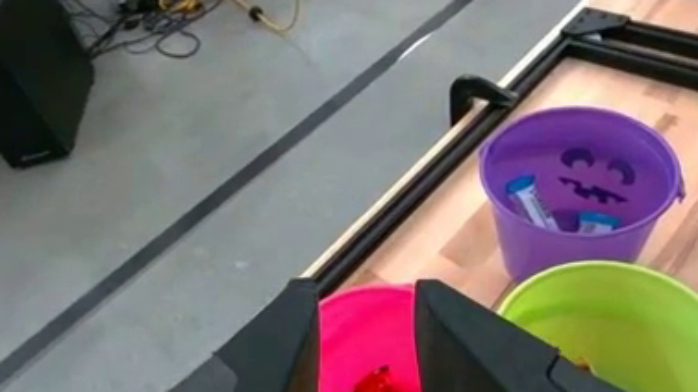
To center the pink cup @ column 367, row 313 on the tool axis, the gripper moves 30 millimetres to the right and 180 millimetres down.
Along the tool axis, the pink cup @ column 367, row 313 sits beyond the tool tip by 300 millimetres.
